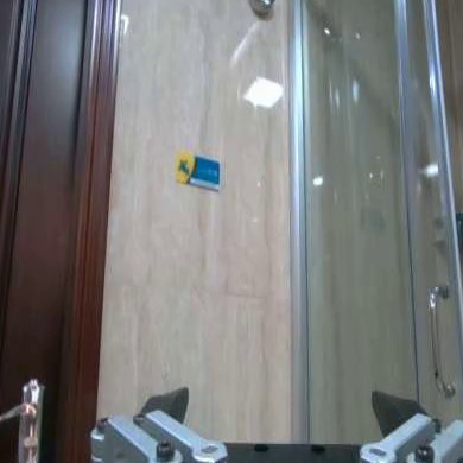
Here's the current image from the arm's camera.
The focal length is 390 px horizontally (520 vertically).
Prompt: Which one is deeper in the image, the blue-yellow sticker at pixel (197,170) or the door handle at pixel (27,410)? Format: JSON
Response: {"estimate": "blue-yellow sticker"}

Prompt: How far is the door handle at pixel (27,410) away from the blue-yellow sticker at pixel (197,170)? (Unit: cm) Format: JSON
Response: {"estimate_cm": 57.6}

